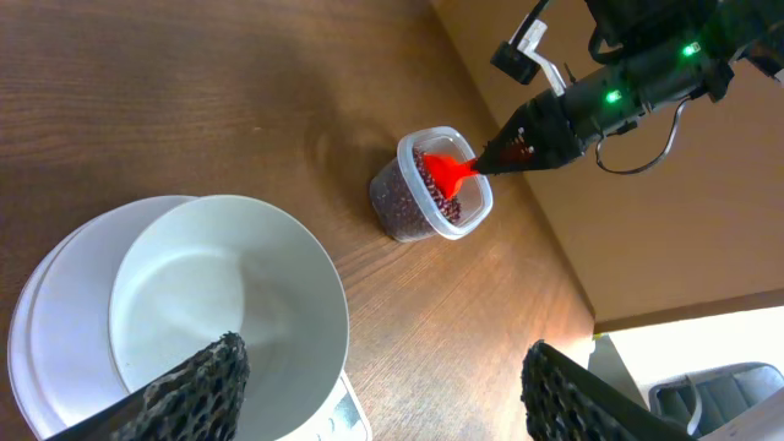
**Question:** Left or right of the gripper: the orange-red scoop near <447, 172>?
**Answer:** For the orange-red scoop near <447, 172>, it's right.

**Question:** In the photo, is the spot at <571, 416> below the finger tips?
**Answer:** Yes.

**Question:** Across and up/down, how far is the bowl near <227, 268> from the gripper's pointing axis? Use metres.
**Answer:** To center the bowl near <227, 268> on the tool axis, the gripper moves 0.097 m to the left and 0.055 m down.

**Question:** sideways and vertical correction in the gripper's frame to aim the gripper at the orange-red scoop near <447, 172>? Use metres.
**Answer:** It's 0.063 m to the right and 0.077 m down.

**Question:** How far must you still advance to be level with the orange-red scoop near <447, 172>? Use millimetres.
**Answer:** 362 mm or so.

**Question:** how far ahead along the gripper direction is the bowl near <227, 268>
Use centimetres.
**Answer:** Approx. 12.6 cm.

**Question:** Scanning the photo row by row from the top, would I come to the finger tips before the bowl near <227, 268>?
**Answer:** No.

